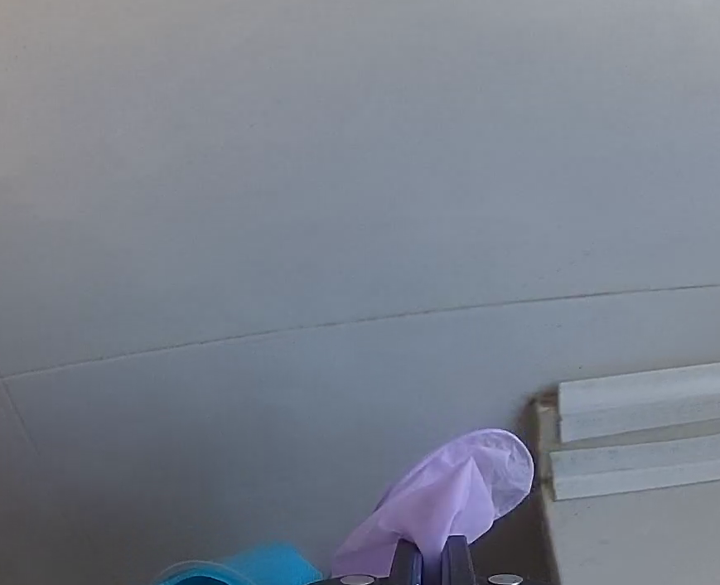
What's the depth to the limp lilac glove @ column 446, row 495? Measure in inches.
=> 5.0 inches
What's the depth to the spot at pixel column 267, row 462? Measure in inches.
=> 13.6 inches
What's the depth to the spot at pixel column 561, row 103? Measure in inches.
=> 10.0 inches
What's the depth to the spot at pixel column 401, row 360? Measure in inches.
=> 12.3 inches
